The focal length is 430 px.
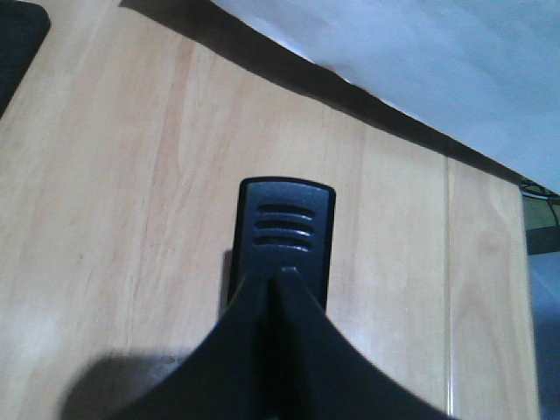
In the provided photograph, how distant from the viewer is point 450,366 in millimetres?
199

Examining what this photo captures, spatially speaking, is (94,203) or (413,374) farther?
(94,203)

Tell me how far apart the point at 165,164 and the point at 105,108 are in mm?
54

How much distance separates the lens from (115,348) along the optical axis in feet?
0.658

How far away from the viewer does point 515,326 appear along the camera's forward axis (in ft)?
0.682

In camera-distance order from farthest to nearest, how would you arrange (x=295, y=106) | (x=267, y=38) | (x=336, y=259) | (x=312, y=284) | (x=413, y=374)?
(x=267, y=38) → (x=295, y=106) → (x=336, y=259) → (x=413, y=374) → (x=312, y=284)

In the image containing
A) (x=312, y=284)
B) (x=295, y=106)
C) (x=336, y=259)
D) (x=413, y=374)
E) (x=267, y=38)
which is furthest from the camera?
(x=267, y=38)

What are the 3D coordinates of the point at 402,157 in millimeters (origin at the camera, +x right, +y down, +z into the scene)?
(76, -19, 245)

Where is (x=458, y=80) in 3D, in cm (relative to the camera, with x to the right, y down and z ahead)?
(9.5, -5.5, 21.6)

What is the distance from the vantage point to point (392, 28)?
0.207 meters

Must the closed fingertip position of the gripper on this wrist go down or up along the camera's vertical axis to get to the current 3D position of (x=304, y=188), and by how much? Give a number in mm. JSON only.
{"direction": "up", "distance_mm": 31}

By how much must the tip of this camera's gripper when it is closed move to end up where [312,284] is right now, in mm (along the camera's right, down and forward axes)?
(13, -2, 7)

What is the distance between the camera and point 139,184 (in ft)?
0.769

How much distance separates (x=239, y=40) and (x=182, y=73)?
43 millimetres

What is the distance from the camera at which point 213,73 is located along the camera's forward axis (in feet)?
0.875

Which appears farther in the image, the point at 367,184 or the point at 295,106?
the point at 295,106

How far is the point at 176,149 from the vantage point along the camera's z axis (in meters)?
0.244

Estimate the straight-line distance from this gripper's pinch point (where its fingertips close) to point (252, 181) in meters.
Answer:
0.037

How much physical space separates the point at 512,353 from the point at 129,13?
0.297 meters

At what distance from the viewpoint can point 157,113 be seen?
0.254m

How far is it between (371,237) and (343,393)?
0.167m

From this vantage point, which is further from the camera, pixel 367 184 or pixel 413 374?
pixel 367 184

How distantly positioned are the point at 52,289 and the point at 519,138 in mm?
250

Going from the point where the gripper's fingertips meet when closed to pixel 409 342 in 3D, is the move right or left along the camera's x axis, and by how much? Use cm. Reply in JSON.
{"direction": "right", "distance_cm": 6.6}

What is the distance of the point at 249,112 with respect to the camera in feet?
0.836

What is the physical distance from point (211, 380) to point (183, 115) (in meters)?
0.204

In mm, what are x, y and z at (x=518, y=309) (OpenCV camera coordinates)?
(122, 58, 212)
